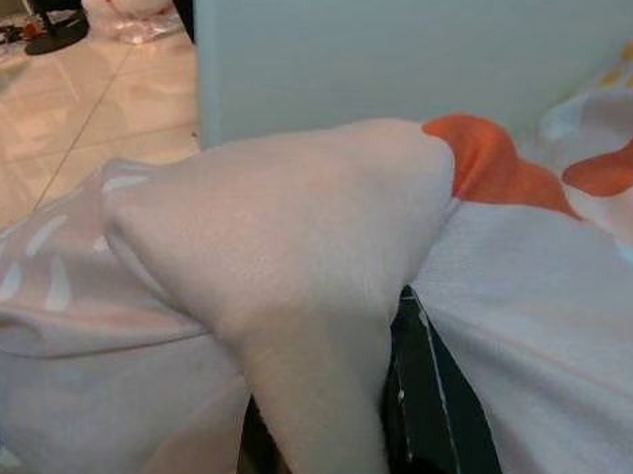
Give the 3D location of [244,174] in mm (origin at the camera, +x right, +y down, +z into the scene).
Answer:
(-12, -11, 94)

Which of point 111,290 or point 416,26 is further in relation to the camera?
point 416,26

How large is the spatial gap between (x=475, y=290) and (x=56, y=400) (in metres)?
0.098

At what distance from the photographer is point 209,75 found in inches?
12.14

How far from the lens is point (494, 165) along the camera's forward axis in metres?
0.122

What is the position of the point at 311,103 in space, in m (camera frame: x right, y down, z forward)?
(-0.003, -0.076, 0.314)

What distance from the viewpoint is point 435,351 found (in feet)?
0.257

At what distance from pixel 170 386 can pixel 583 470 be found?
0.078 meters

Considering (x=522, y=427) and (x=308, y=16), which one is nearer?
(x=522, y=427)

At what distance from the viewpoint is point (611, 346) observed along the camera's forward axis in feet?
0.329

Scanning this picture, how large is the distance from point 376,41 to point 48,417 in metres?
0.255

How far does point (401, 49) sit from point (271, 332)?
27.7cm

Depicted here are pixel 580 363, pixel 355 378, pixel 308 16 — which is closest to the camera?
pixel 355 378

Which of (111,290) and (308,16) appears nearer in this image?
(111,290)

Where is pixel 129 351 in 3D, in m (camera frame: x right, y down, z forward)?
(-0.041, 0.025, 0.121)

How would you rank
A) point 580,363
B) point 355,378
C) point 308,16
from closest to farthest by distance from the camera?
point 355,378
point 580,363
point 308,16

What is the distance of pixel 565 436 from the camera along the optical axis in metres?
0.089

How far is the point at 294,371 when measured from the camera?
66 millimetres

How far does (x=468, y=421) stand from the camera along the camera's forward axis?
0.226 ft

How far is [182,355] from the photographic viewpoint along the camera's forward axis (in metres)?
0.114

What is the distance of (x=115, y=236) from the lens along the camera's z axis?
11.0 cm

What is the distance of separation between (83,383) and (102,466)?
19mm
